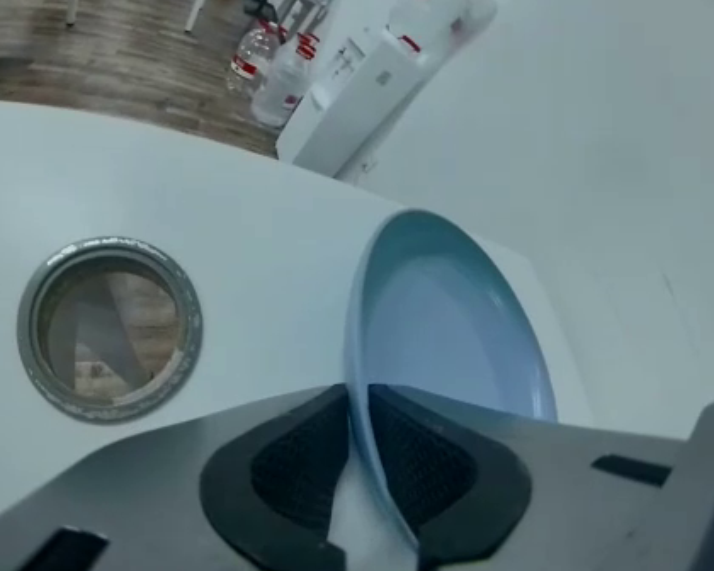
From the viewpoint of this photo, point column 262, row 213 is 13.1 cm away.
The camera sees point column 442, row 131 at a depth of 87.6 cm.
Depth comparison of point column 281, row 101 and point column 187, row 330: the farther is point column 281, row 101.
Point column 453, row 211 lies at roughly 86.1 cm from the camera.
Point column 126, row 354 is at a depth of 6.9 cm.
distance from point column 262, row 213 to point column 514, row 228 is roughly 79.8 cm
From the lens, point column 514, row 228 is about 70.8 cm away.
